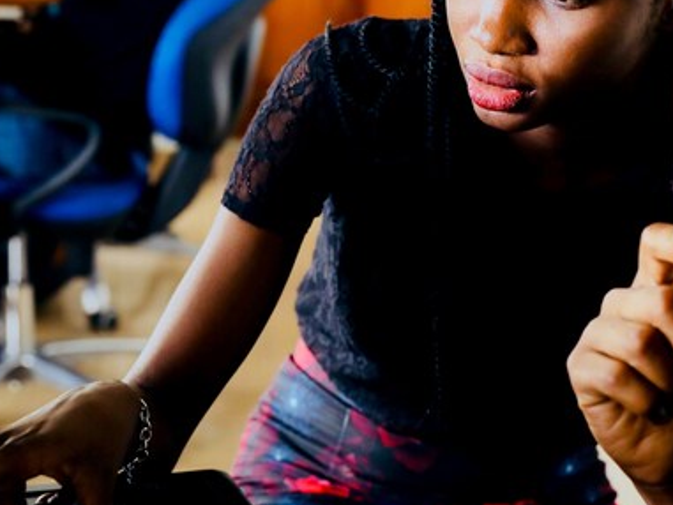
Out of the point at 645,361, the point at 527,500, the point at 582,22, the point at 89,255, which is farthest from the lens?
the point at 89,255

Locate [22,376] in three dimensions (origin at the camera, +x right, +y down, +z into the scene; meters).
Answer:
(-0.58, 0.23, 2.93)

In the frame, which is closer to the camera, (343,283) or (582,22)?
(582,22)

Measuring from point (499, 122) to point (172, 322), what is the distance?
320 mm

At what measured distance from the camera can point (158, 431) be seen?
1221mm

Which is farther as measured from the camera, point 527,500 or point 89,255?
point 89,255

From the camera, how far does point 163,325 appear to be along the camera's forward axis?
1.33m

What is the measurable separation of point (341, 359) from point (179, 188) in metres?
1.25

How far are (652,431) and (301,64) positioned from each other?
47 cm

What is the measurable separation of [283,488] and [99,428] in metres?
0.33

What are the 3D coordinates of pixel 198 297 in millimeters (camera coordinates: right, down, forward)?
(-115, 37, 1325)

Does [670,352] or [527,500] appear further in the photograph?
[527,500]

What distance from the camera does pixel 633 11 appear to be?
1208 mm

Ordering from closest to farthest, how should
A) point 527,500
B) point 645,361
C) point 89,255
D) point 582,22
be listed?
1. point 645,361
2. point 582,22
3. point 527,500
4. point 89,255

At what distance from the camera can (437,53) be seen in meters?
1.32

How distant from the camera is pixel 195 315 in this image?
132cm

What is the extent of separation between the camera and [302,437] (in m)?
1.44

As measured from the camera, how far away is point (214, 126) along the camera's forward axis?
8.46ft

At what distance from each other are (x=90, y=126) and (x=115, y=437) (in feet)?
4.73

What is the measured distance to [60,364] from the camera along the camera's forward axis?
2.95 m

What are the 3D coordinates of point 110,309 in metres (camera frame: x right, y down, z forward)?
(-0.45, 0.11, 3.18)

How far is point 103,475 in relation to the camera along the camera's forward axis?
1.08 m

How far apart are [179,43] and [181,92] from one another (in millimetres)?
80
